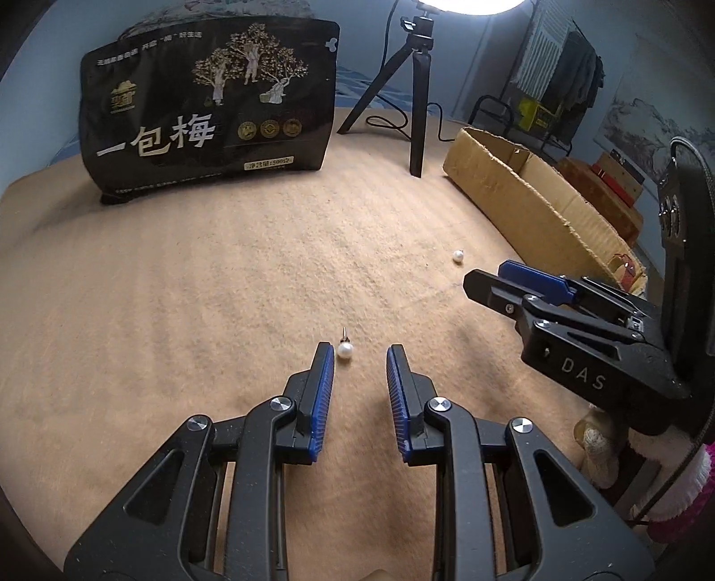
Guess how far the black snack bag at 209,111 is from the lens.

0.170 meters

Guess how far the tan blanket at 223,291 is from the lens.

0.145 meters

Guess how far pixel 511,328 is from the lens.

0.174 meters

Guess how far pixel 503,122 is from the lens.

1.456 meters

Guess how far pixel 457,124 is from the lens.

0.562 meters

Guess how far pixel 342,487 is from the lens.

0.095 meters

